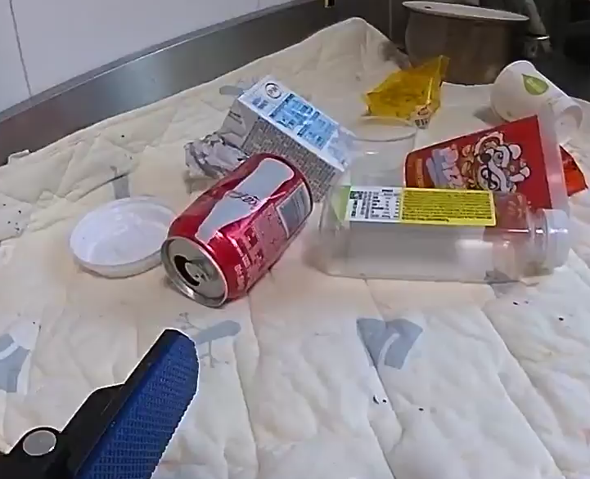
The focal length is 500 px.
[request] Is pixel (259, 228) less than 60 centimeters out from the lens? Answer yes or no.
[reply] yes
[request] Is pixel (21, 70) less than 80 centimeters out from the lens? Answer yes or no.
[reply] yes
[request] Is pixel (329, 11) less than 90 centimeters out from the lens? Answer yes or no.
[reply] yes
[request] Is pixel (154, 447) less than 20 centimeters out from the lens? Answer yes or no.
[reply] yes
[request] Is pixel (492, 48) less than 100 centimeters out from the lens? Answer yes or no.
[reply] yes
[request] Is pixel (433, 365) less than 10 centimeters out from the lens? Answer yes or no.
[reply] no
